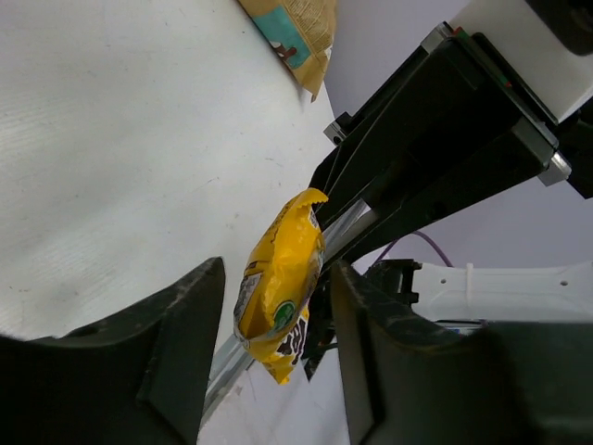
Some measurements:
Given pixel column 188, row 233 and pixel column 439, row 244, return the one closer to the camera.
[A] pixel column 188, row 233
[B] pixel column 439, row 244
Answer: A
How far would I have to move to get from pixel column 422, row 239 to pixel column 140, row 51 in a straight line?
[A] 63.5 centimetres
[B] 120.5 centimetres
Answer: A
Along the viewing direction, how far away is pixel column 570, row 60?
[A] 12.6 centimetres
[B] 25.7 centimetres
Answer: A
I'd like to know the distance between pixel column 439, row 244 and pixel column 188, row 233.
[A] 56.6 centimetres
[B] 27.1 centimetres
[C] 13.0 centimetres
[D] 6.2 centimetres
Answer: A
